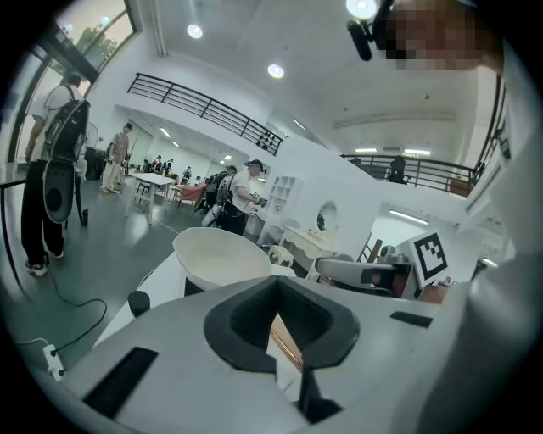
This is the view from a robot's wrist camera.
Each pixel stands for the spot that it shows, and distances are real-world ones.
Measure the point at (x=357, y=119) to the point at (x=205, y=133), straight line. 6.15 meters
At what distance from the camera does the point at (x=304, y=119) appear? 5.13 meters
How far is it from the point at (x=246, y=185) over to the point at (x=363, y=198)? 1.89 meters
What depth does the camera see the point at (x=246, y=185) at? 1.70 meters
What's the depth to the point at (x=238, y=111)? 3.82 meters
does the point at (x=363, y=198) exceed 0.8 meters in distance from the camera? yes
